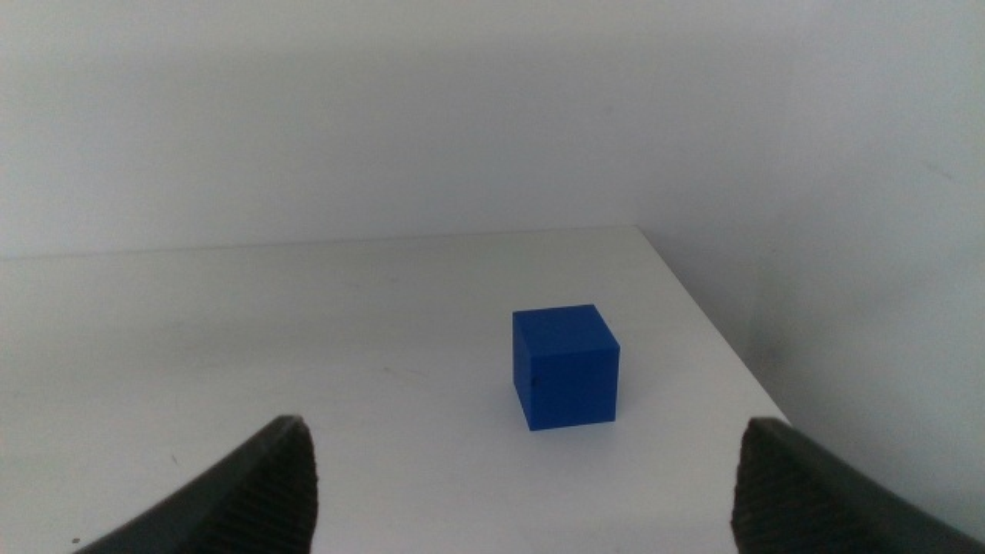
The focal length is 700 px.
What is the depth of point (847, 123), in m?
0.558
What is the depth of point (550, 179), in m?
0.652
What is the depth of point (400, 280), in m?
0.579
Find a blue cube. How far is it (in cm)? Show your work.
Pixel: (565, 347)
Endpoints: (561, 308), (572, 425)
Span in pixels = √((572 - 561)² + (425 - 308)²) = 118 px
Physical span ≈ 6.8 cm
Distance = focal length × physical span / span in pixels = 700 × 6.8 / 118 = 40.3 cm
